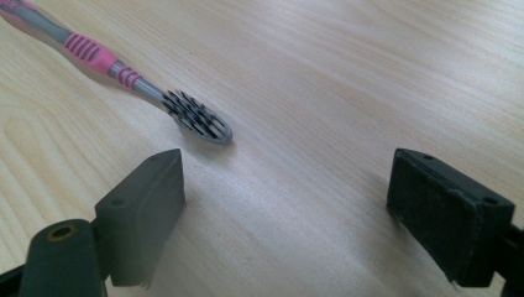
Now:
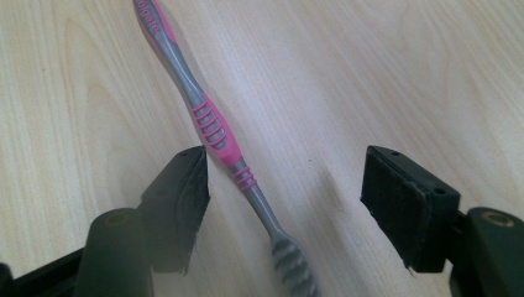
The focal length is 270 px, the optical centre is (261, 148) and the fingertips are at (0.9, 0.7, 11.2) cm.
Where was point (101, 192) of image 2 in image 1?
out of view
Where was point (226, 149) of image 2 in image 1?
[100, 57]
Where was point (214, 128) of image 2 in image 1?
[84, 47]
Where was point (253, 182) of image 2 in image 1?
[138, 76]
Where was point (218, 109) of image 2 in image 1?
[87, 37]
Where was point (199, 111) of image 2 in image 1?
[70, 43]
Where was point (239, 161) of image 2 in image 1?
[115, 64]
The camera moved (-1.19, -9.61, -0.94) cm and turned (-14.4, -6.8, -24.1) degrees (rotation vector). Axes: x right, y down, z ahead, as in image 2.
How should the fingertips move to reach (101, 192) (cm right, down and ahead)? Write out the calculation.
Match in image 1: out of view, so can't triangulate
Depth by eye ≈ 12.7 cm
Right of the camera = (x - centre x) · depth / focal length = (101 - 261) · 12.7 / 270 = -7.5 cm
Down from the camera = (y - centre y) · depth / focal length = (192 - 148) · 12.7 / 270 = 2.1 cm
From the fingertips = (right, down, depth) - fingertips = (-7.5, 2.1, 12.7) - (0.9, 0.7, 11.2) = (-8.4, 1.4, 1.5) cm
Between the fingers? no
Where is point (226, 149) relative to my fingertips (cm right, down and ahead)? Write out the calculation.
Match in image 1: (100, 57)
Lens distortion: small
With the camera's turn undone = (100, 57) rotated by (14.4, 6.8, 24.1) degrees = (189, -78)
Shift in y = -78 - 149 = -227 px
Pixels from centre = -78 - 148 = -226 px
Depth = (focal length · move down - pixels from centre · move ahead) / shift = (270 · (-9.61) - (-226) · (-0.94)) / (-227) = (-2594.7 - 212.44) / (-227) = -2807.14 / (-227) = 12.4 cm
Right of the camera = (x - centre x) · depth / focal length = (226 - 261) · 12.4 / 270 = -1.6 cm
Down from the camera = (y - centre y) · depth / focal length = (149 - 148) · 12.4 / 270 = 0.0 cm
From the fingertips = (right, down, depth) - fingertips = (-1.6, 0.0, 12.4) - (0.9, 0.7, 11.2) = (-2.5, -0.7, 1.2) cm
Between the fingers? maybe
